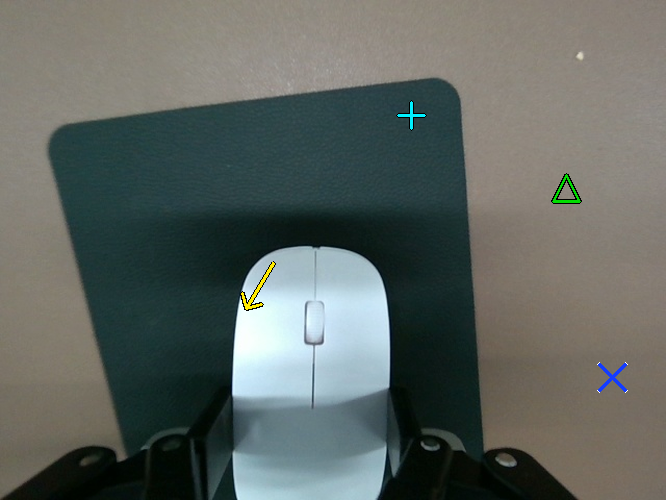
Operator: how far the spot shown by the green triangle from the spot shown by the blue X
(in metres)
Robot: 0.09
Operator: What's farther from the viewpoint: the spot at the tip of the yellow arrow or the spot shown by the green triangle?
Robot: spot shown by the green triangle
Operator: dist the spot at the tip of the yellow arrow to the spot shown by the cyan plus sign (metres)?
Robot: 0.10
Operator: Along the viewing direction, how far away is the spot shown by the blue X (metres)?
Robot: 0.19
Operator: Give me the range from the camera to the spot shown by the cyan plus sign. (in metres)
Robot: 0.16
